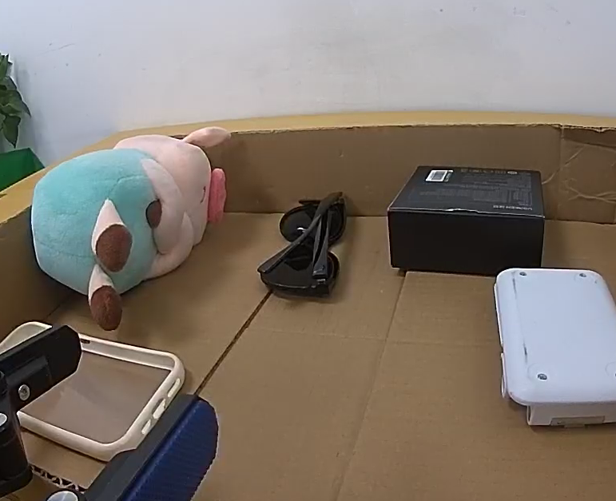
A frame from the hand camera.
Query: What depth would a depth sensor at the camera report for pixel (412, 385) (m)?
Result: 0.230m.
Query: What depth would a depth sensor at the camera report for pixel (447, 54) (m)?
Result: 0.816m.
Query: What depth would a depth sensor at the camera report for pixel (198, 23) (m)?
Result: 0.931m.
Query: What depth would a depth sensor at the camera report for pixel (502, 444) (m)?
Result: 0.186m.
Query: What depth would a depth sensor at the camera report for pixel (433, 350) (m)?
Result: 0.251m.
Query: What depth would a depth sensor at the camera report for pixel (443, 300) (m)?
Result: 0.291m.
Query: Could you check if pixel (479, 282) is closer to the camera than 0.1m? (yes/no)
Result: No.
